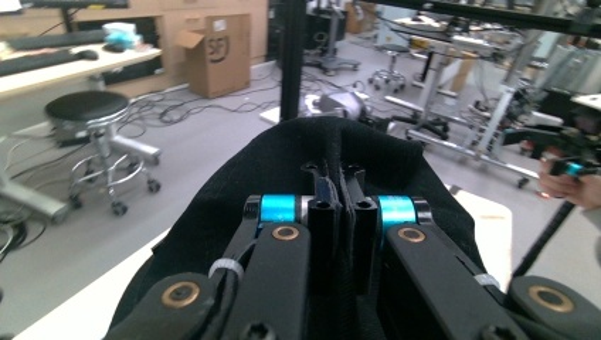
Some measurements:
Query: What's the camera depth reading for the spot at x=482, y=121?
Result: 2.613 m
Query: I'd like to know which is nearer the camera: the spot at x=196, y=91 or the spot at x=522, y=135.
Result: the spot at x=522, y=135
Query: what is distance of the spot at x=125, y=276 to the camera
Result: 0.493 m
